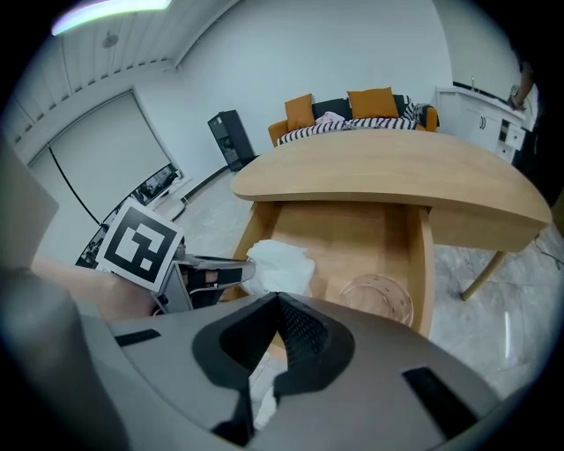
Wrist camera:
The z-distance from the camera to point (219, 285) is 15 cm.
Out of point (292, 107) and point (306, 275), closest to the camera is point (306, 275).
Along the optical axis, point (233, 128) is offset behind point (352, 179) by 169 cm.
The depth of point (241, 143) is 209 cm.
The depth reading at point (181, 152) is 202 cm.
